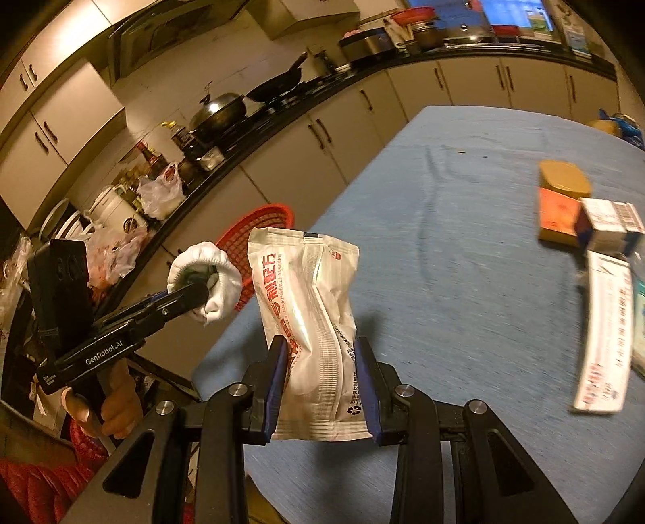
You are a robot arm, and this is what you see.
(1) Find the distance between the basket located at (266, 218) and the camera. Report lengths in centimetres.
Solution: Approx. 46.0 centimetres.
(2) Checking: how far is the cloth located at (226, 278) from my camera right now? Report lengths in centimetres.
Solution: Approx. 18.6 centimetres.
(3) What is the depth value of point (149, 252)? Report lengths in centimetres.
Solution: Approx. 67.5 centimetres.
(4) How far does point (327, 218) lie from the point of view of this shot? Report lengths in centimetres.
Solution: Approx. 33.2 centimetres.
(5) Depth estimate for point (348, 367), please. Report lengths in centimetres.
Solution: Approx. 10.9 centimetres.
